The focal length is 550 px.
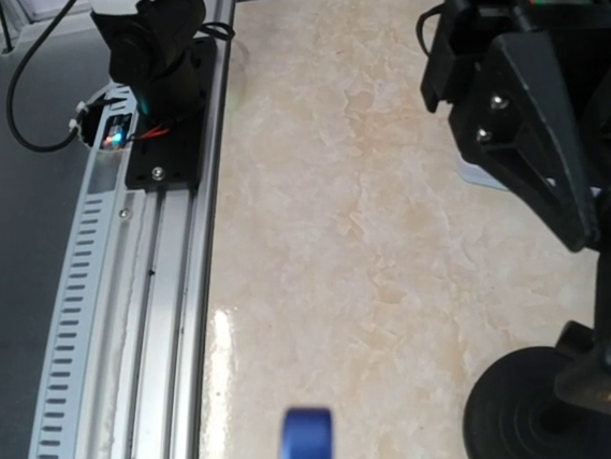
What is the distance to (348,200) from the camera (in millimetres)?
457

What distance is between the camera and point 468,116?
22.7cm

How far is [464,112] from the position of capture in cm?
23.3

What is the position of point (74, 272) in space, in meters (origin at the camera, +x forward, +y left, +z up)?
(0.451, 0.199, -0.037)

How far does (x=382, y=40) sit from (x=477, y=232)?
9.65 inches

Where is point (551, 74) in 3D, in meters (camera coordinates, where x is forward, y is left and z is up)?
(0.183, -0.088, 0.056)

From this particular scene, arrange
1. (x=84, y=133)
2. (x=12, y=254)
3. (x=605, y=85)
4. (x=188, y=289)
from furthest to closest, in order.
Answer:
1. (x=84, y=133)
2. (x=12, y=254)
3. (x=188, y=289)
4. (x=605, y=85)

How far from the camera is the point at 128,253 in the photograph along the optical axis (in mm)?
455

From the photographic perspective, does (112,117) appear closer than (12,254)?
No

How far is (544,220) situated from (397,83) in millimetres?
346

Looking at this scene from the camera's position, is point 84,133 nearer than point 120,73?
No

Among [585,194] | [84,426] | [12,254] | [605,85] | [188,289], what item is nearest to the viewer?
[585,194]

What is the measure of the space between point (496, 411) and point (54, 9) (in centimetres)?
70.0

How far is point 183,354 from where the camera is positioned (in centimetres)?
40.4

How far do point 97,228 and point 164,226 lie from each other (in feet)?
0.213

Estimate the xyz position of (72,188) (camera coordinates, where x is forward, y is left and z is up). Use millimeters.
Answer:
(502, 224, 39)

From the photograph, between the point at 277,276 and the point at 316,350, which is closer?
the point at 316,350

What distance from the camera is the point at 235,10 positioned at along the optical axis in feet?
2.015

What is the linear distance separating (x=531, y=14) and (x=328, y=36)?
1.321ft

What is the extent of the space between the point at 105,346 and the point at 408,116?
33.1 centimetres

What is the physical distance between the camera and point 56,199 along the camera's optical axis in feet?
1.633

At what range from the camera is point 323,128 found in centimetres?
50.1

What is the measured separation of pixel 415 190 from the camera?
1.489 ft
